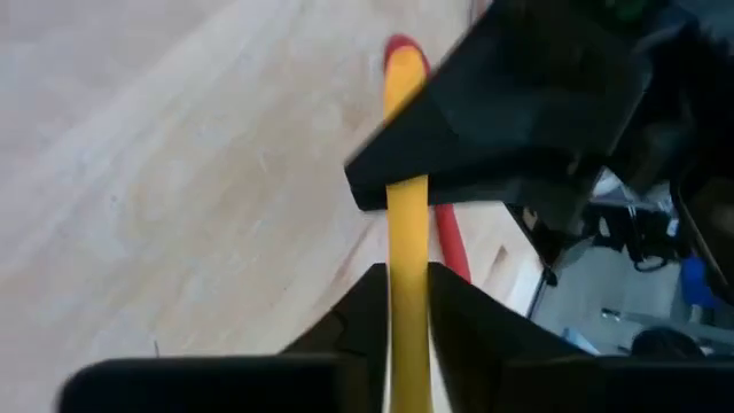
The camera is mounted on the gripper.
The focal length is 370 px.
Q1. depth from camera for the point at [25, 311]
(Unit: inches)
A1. Maybe 5 in.

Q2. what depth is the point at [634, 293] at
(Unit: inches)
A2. Somewhere near 120 in.

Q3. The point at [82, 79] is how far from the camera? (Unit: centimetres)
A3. 14 cm, roughly.

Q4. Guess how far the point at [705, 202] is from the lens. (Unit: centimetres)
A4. The depth is 12 cm.

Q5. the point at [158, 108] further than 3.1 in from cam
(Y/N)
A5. Y

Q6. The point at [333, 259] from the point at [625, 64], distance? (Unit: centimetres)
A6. ~17 cm

